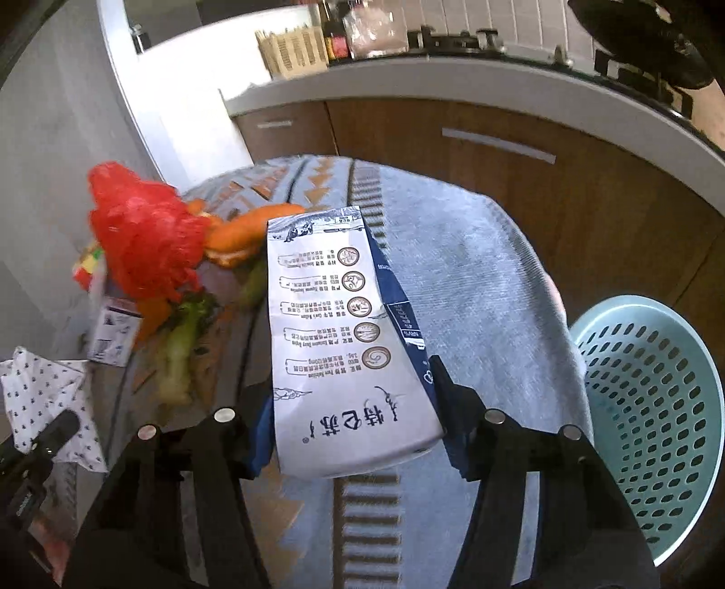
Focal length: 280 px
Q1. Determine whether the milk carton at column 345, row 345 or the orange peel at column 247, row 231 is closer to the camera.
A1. the milk carton

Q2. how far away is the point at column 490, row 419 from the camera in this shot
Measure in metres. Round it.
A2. about 0.07 m

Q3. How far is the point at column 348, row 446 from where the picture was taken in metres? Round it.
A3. about 0.08 m

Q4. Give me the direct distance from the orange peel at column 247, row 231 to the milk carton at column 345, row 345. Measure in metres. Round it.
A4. about 0.14 m

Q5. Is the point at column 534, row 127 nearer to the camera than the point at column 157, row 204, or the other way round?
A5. the point at column 157, row 204

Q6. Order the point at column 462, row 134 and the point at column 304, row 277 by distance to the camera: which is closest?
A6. the point at column 304, row 277

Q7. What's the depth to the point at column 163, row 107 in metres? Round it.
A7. about 0.44 m

